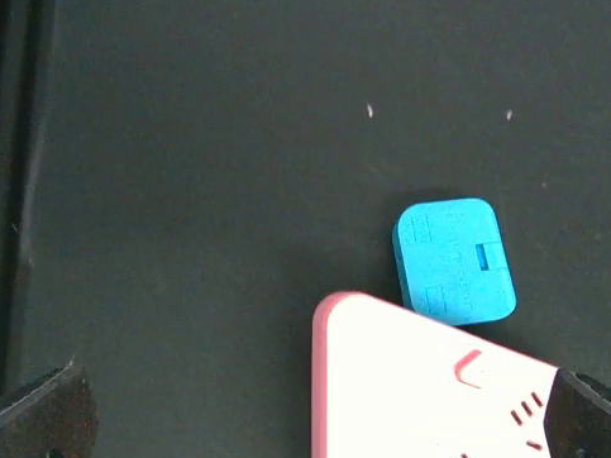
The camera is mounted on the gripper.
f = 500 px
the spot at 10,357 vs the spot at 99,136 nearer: the spot at 10,357
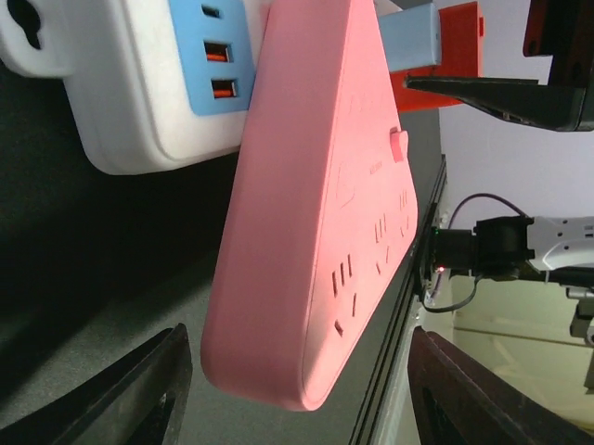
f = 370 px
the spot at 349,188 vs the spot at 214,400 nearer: the spot at 349,188
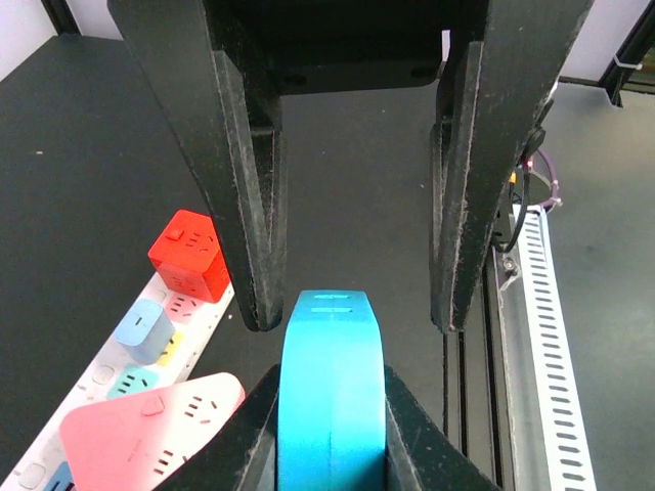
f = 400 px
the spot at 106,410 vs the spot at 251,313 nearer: the spot at 251,313
